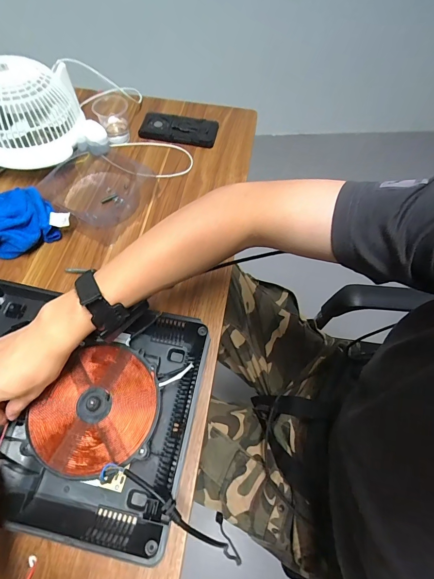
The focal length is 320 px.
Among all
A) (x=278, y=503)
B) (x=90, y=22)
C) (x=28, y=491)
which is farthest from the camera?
(x=90, y=22)

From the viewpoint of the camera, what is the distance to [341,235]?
29.0 cm

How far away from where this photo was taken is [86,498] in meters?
0.38

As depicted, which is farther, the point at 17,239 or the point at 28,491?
the point at 17,239

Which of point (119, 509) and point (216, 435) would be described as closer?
point (119, 509)

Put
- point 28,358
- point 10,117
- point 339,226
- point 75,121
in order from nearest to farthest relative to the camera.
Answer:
point 339,226, point 28,358, point 10,117, point 75,121

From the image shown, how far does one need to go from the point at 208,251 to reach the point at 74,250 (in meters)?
0.34

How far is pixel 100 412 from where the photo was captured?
1.296 ft

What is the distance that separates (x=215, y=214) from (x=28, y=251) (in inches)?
15.87

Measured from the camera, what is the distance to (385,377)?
326 mm

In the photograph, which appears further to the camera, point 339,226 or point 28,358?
point 28,358

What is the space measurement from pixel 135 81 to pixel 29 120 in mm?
583

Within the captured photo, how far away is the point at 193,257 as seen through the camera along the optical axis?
0.34m

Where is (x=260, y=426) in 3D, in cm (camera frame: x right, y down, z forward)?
(8.3, 25.9, 60.4)

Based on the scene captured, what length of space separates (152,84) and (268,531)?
46.55 inches

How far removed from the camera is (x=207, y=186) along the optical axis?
66.6 cm

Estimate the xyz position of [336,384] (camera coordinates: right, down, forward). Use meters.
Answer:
(0.214, 0.171, 0.571)

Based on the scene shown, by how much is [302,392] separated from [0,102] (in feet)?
2.45

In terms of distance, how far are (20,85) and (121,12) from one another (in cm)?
40.6

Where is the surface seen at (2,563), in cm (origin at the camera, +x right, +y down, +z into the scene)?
(-25.4, 32.3, 37.7)

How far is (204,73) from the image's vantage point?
84.1cm

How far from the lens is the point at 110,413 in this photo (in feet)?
1.30

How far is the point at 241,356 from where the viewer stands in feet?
2.05
